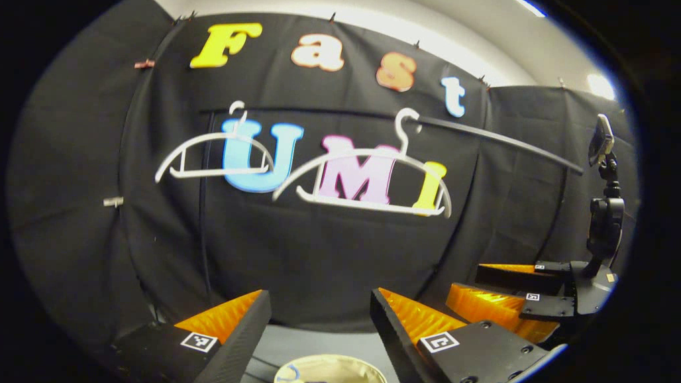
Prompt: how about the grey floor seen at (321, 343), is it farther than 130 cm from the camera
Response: No.

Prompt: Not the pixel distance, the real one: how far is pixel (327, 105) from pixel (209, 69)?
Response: 55 cm.

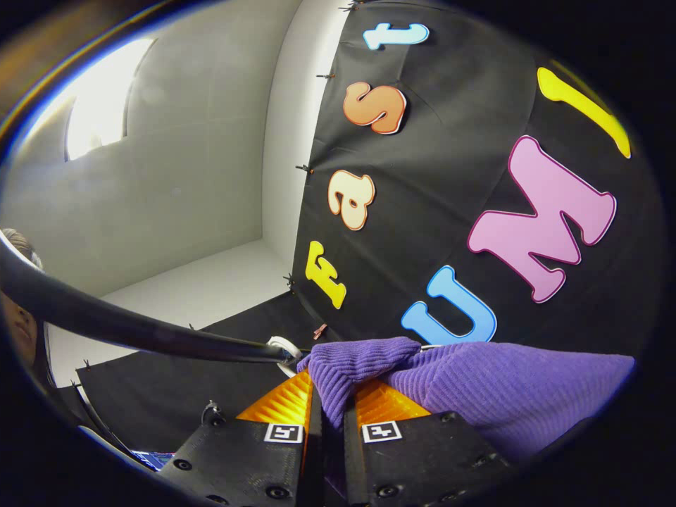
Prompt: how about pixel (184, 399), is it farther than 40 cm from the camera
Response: Yes.

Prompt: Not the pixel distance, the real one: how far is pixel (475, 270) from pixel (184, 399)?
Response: 161 cm.

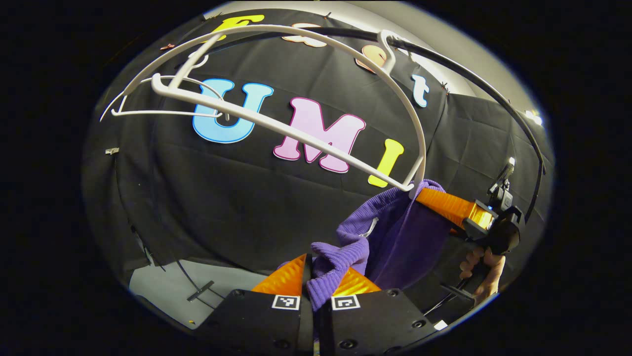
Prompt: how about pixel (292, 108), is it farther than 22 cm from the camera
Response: Yes.

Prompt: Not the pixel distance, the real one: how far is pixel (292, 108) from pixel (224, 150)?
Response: 31 cm.

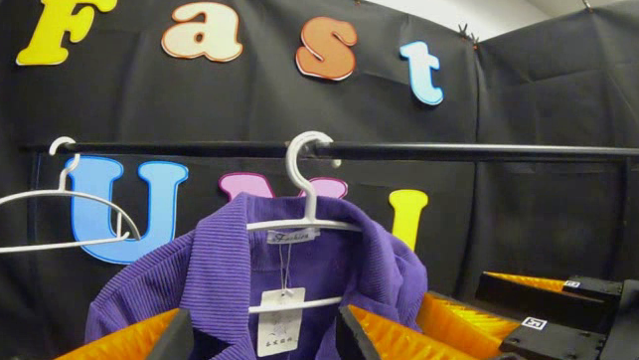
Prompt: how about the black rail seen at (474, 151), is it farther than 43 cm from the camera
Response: No.

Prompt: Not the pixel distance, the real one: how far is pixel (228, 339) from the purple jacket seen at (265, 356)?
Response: 12 cm.

